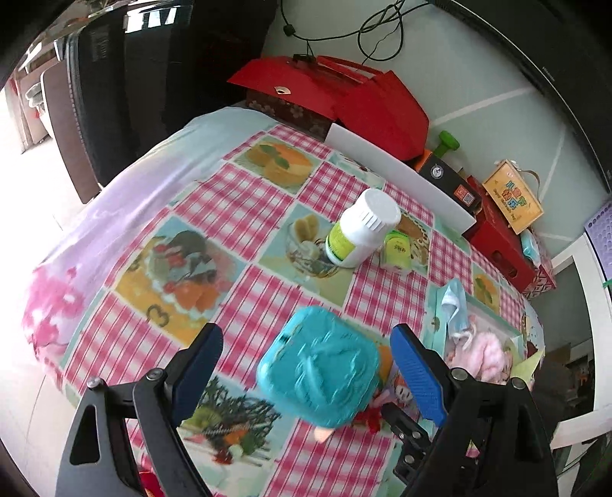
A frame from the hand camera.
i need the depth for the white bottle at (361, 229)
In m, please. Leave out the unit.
0.244
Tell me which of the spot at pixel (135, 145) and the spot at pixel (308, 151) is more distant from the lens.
spot at pixel (135, 145)
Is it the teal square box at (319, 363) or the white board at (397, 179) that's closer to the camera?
teal square box
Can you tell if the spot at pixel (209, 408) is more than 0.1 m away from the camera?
Yes
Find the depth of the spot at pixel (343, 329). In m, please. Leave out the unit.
0.174
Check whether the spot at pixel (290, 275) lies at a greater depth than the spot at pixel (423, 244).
No
